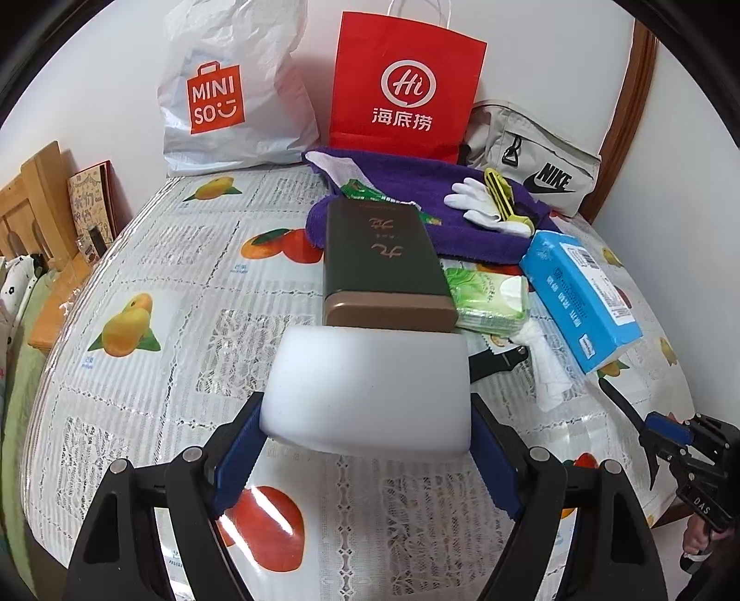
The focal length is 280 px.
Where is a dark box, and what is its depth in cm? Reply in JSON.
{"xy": [384, 264], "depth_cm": 17.5}
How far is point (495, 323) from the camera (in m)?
0.213
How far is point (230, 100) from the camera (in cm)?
25.5
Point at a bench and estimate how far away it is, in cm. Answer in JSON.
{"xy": [153, 370], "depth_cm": 16.5}
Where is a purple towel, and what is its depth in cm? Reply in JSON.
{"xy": [463, 231], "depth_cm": 26.7}
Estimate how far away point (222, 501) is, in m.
0.061
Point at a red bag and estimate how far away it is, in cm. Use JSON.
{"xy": [407, 88], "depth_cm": 32.8}
